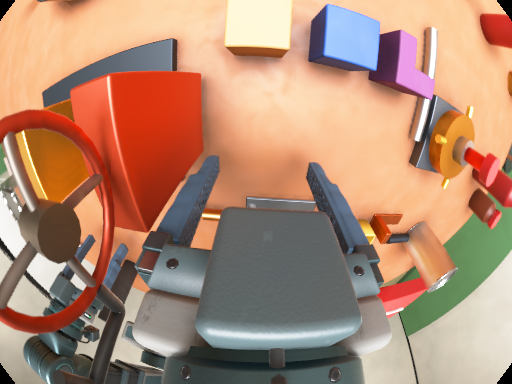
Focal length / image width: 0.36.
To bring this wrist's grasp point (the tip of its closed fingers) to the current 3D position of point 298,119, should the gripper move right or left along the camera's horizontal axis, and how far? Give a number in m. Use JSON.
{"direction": "right", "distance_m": 0.036}

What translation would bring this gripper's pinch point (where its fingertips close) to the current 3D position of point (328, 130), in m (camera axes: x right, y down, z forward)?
(0.070, -0.042, 0.012)

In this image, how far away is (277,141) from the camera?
18.9 cm

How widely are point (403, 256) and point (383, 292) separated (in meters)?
0.148

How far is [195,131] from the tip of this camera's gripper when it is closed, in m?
0.069

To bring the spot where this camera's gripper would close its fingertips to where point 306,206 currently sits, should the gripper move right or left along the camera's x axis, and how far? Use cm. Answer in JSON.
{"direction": "right", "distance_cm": 5.7}

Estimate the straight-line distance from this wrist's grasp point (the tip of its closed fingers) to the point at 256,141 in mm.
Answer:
38

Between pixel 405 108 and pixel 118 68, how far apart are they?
0.327 metres

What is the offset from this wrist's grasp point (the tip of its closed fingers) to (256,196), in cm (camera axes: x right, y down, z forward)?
(-0.6, 2.9, 6.2)

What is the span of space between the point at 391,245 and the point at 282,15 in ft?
1.281

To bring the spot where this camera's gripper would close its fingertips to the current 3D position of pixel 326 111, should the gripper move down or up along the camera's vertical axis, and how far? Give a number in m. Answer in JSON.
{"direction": "up", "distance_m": 0.059}

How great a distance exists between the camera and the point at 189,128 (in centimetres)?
13.5

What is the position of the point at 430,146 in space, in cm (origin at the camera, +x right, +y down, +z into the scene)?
(21.6, -5.6, 15.2)

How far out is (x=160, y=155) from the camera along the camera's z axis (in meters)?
0.095

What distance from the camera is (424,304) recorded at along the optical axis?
131.2 centimetres

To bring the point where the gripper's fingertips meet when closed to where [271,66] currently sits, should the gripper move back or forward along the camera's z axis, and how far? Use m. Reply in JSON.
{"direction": "back", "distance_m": 0.021}

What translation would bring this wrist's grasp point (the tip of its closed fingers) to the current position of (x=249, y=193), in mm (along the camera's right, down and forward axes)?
(-15, 25, 60)

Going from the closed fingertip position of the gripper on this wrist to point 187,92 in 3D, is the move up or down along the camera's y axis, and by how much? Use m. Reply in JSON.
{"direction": "up", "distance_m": 0.051}

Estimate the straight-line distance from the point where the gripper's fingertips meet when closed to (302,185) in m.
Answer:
0.072

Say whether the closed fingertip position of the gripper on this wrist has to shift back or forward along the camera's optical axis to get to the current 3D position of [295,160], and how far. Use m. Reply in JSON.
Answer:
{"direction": "forward", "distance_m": 0.034}
